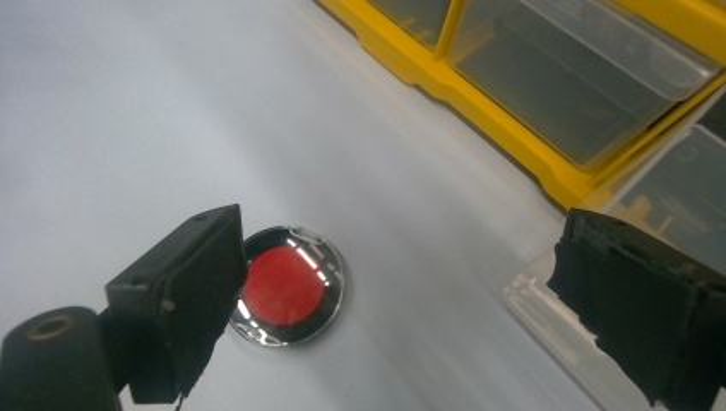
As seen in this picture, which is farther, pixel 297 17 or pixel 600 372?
pixel 297 17

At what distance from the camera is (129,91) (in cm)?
24.1

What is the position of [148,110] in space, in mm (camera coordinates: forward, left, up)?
(236, 136, 60)

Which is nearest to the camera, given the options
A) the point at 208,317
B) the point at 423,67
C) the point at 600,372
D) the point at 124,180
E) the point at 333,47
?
the point at 208,317

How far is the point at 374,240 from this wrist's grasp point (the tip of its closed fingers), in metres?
0.10

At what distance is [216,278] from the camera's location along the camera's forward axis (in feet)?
0.22

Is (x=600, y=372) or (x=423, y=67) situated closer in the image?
(x=600, y=372)

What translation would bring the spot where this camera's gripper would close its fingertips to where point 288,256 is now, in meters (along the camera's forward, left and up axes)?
(0.080, 0.047, -0.020)

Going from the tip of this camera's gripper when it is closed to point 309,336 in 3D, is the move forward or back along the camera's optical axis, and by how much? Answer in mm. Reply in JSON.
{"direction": "forward", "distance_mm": 63}

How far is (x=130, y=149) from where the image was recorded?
0.727 ft

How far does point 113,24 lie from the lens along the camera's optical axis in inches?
10.55

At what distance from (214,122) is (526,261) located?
0.679 feet

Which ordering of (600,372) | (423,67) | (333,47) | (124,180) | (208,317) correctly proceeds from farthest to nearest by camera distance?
(333,47) > (423,67) > (124,180) > (600,372) > (208,317)

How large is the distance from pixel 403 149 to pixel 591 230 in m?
0.16

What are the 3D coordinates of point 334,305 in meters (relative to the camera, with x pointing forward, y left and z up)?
(0.183, 0.014, -0.050)

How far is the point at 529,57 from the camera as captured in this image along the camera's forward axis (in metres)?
0.20

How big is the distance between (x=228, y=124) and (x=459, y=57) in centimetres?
15.2

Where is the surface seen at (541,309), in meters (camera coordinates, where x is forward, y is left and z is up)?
(0.200, -0.097, -0.056)

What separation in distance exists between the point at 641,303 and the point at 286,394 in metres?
0.15

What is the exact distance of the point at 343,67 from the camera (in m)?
0.27

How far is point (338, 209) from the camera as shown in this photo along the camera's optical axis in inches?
8.51

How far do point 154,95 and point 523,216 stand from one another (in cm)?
24.6

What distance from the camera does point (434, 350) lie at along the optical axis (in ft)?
0.61

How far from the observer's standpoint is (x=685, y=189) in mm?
173

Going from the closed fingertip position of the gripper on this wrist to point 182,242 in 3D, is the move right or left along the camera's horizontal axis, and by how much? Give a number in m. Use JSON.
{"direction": "left", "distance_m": 0.040}
